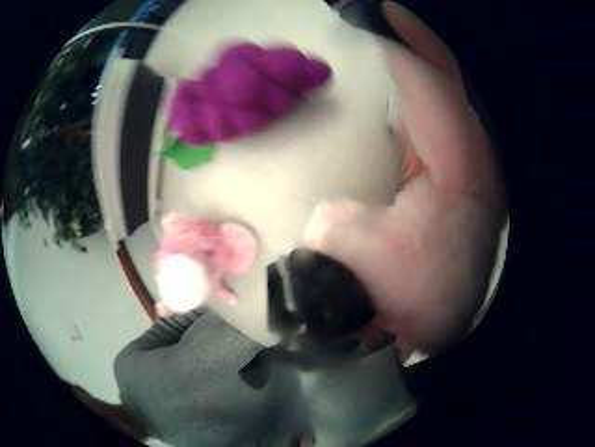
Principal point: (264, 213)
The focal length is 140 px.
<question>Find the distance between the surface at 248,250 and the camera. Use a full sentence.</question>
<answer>The picture puts the surface at 248,250 at a depth of 163 millimeters.</answer>
